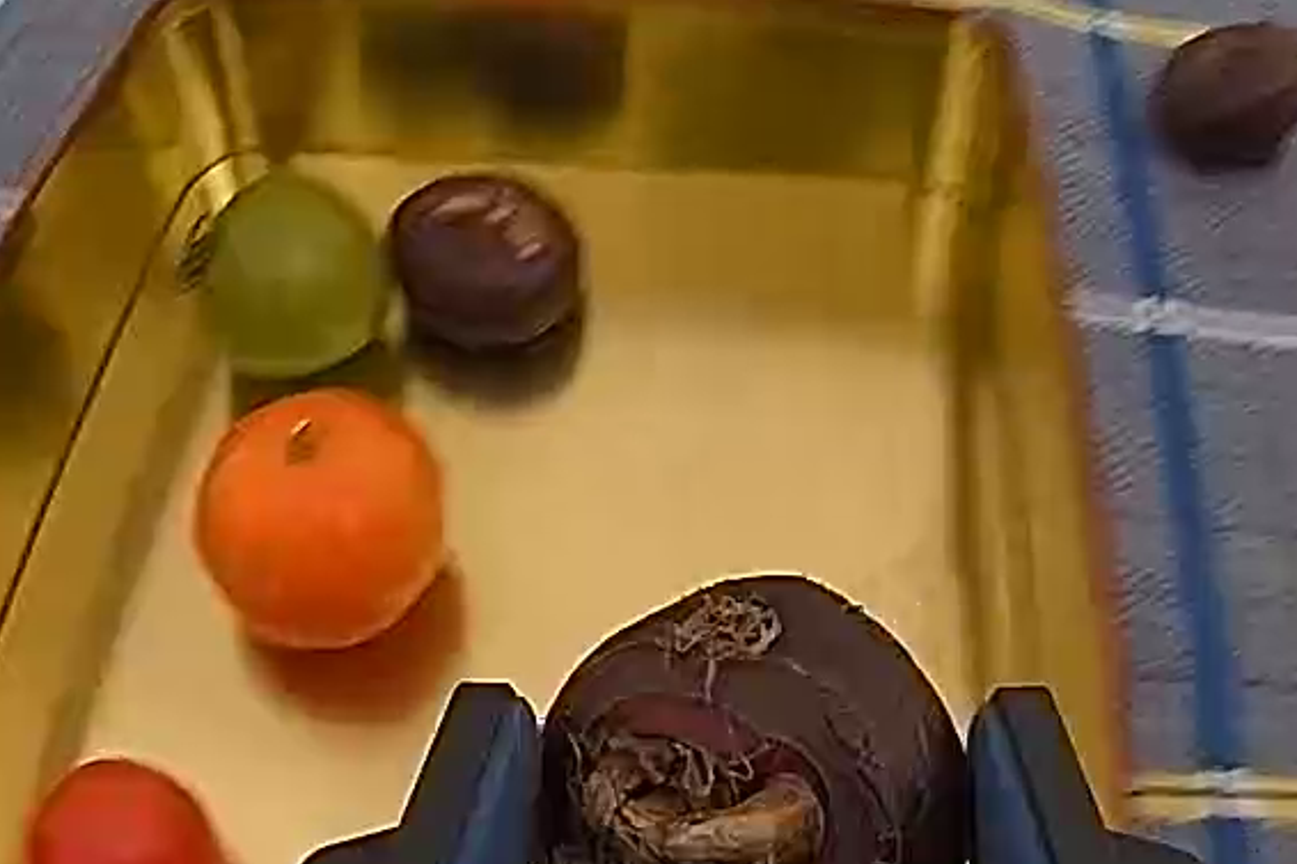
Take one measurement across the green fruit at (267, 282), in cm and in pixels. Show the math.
True span ≈ 3.5 cm
Edges: (201, 305), (382, 245)
Span in the image = √((382 - 201)² + (305 - 245)²) = 191 px
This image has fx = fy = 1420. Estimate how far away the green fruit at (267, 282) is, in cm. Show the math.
Distance from the camera = focal length · true span / span in the image = 1420 · 3.5 / 191 = 26.0 cm
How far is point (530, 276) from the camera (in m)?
0.261
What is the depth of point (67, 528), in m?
0.235
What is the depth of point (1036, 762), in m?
0.106
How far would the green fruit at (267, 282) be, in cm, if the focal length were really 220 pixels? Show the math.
Distance from the camera = focal length · true span / span in the image = 220 · 3.5 / 191 = 4.0 cm
